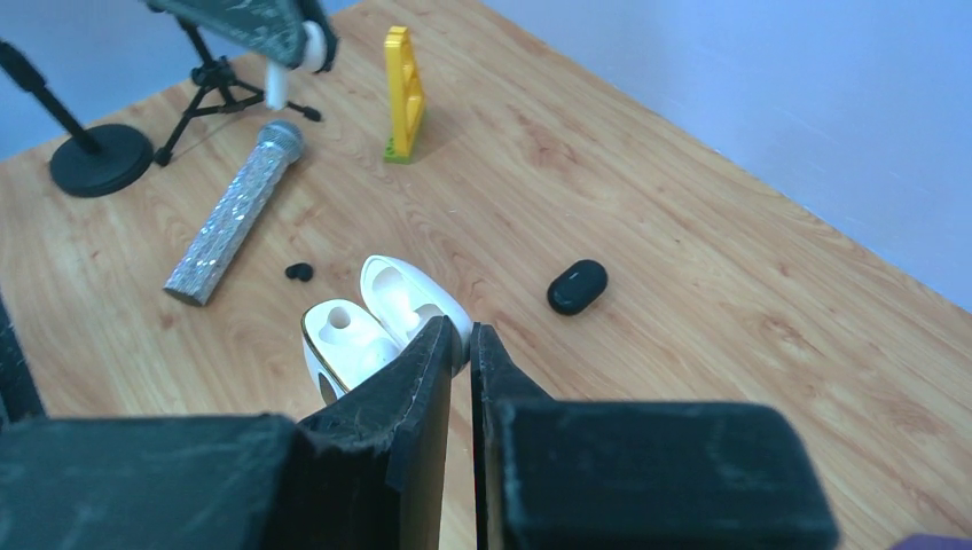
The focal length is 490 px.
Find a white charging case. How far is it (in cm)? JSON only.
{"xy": [355, 340], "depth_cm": 15.2}
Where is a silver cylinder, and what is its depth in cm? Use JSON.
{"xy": [197, 274], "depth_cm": 46.2}
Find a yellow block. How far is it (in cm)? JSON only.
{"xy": [406, 94], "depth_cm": 52.6}
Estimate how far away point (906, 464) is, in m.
0.396
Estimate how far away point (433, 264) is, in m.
0.504
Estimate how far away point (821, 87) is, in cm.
45.7
